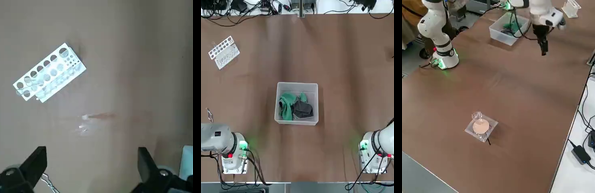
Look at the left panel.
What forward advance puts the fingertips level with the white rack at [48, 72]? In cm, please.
~35.7cm

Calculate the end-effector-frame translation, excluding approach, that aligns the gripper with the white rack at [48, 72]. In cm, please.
16.8cm to the left, 8.9cm up

